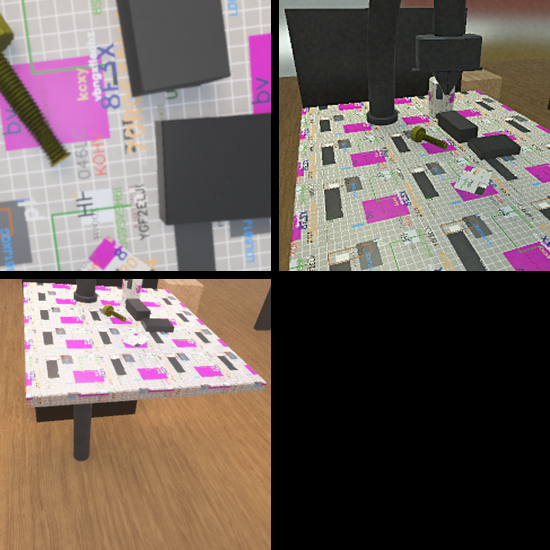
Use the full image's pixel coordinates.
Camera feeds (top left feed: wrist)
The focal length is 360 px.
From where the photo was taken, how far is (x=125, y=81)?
0.243m

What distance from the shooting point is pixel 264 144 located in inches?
9.38

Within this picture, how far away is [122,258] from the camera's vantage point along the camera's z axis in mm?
246

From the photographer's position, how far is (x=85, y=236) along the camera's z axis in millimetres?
242

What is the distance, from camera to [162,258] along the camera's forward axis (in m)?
0.251

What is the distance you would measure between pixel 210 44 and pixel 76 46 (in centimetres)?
8.2

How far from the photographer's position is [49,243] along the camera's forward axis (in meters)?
0.237

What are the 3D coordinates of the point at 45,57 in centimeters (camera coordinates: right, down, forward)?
(-5.9, -5.0, 23.4)

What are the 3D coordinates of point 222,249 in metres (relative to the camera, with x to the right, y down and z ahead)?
(0.060, 0.079, 0.258)

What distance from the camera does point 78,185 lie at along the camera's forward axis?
240 mm

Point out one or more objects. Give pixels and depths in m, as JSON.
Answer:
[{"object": "box", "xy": [238, 167], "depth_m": 0.236}]

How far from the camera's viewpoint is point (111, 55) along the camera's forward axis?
0.241 meters
